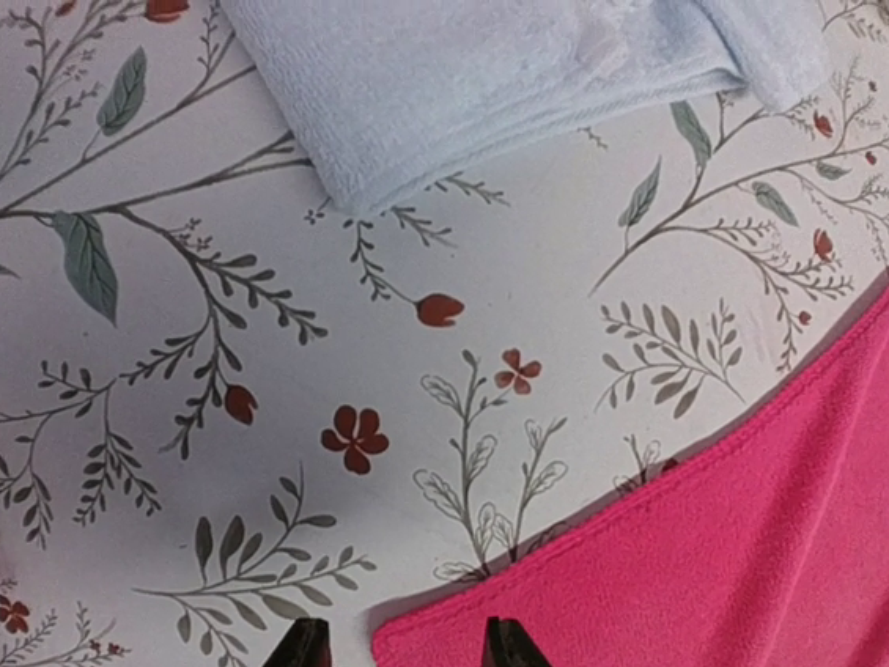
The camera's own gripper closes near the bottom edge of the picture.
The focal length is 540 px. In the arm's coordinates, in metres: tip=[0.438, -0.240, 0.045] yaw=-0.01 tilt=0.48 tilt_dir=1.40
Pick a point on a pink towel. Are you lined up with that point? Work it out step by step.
Pink towel: at (727, 612)
Spot straight below the gripper: (394, 570)
Offset right in the image ≈ 0.108 m
Offset up in the image ≈ -0.026 m
Image right, in the arm's axes = (cos(yaw), sin(yaw)) = (cos(-0.01), sin(-0.01)) = (1.000, -0.010)
Image up, in the arm's axes = (-sin(yaw), cos(yaw)) = (0.010, 1.000)
Move = offset right × image right + offset up × image up = 0.108 × (1.000, -0.010) + (-0.026) × (0.010, 1.000) = (0.108, -0.027) m
New position = tip + move = (0.438, -0.240) + (0.108, -0.027) = (0.546, -0.267) m
Length of the move = √(0.108² + (-0.027)²) = 0.111 m
Lined up (within 0.02 m)? 0.111 ≥ 0.02, so no
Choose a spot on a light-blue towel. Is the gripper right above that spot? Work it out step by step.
Light-blue towel: at (398, 93)
Spot straight below the gripper: (394, 570)
Offset right in the image ≈ 0.000 m
Offset up in the image ≈ 0.116 m
Image right, in the arm's axes = (cos(yaw), sin(yaw)) = (cos(-0.01), sin(-0.01)) = (1.000, -0.010)
Image up, in the arm's axes = (-sin(yaw), cos(yaw)) = (0.010, 1.000)
Move = offset right × image right + offset up × image up = 0.000 × (1.000, -0.010) + 0.116 × (0.010, 1.000) = (0.001, 0.116) m
New position = tip + move = (0.438, -0.240) + (0.001, 0.116) = (0.439, -0.124) m
Length of the move = √(0.001² + 0.116²) = 0.116 m
Lined up (within 0.02 m)? 0.116 ≥ 0.02, so no
